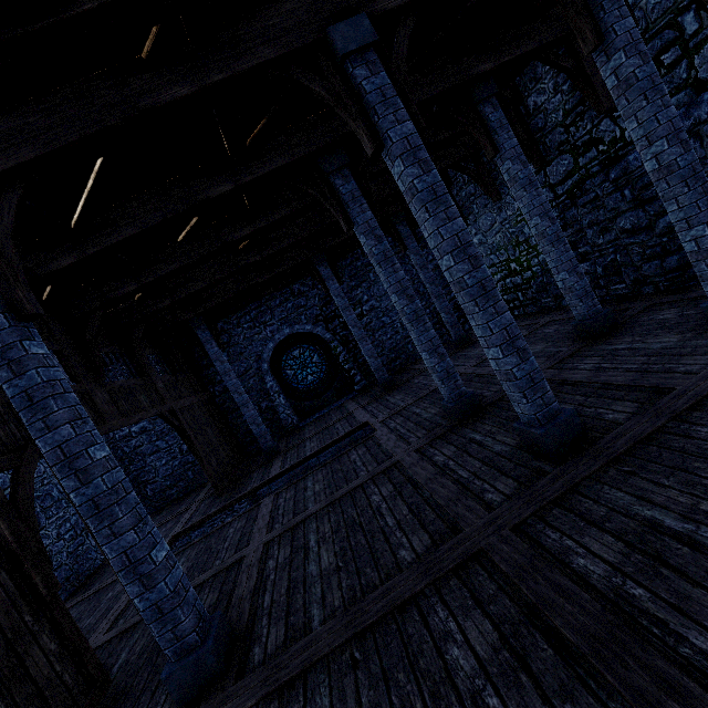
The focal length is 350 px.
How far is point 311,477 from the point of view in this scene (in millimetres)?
8078

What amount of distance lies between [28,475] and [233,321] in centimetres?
1048

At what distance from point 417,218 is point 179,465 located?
46.1ft

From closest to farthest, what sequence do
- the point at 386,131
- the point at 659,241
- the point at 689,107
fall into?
the point at 386,131 < the point at 689,107 < the point at 659,241

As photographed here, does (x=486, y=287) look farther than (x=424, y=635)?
Yes

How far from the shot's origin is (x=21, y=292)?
11.6 ft

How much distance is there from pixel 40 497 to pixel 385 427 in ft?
32.2

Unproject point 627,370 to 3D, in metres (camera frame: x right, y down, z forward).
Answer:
(4.02, 0.24, 5.20)

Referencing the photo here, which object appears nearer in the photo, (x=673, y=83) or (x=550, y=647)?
(x=550, y=647)

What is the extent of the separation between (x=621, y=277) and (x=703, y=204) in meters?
4.23

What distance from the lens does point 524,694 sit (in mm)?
2143

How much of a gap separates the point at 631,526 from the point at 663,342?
3.95 m

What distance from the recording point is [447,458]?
551 centimetres

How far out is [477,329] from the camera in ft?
14.2

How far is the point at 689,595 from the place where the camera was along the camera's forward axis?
7.15ft

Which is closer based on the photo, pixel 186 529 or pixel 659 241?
pixel 659 241

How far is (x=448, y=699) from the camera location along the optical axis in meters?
2.33

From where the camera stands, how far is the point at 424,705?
2383 mm

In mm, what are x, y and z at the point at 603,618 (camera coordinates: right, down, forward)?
(1602, 1702, 2273)

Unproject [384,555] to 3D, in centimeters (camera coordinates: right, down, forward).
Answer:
(35, 232, 407)

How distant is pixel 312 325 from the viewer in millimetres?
15016

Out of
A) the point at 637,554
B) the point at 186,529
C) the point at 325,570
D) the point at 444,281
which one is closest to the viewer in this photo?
the point at 637,554

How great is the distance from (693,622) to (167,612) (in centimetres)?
425
